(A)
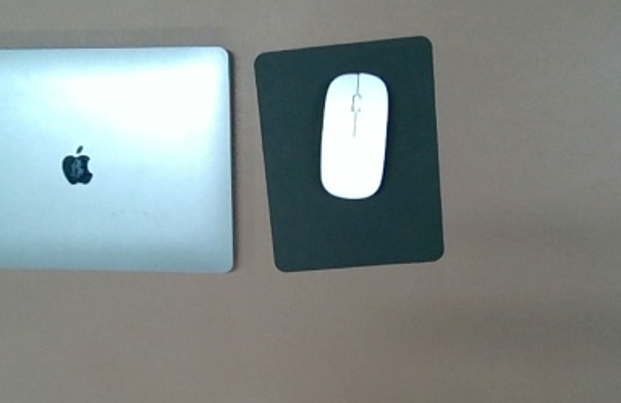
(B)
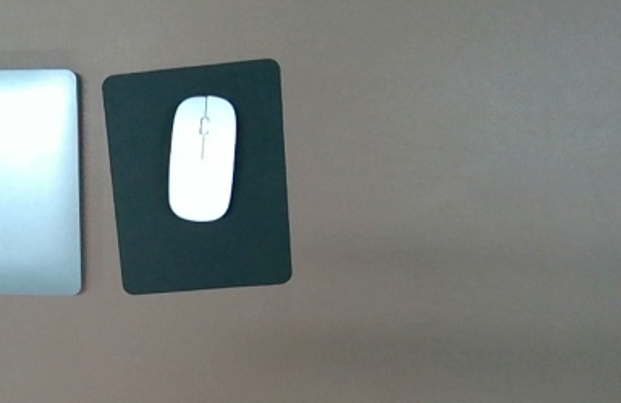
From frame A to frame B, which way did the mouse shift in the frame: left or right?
left
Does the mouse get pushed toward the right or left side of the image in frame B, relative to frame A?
left
